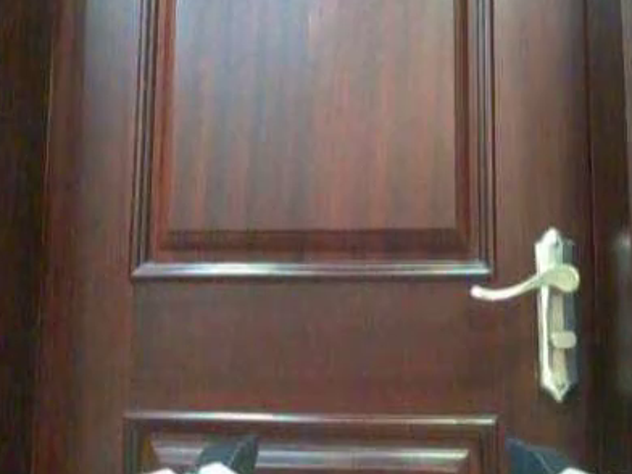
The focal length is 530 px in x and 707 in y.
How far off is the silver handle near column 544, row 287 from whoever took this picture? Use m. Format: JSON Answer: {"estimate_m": 0.571}
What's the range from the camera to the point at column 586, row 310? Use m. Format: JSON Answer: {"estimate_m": 0.567}
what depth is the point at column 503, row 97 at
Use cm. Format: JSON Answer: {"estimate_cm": 62.3}
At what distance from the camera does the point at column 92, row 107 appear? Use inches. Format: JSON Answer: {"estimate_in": 27.4}
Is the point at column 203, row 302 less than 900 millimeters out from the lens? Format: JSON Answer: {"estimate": true}
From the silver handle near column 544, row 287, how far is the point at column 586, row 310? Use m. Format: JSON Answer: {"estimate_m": 0.052}
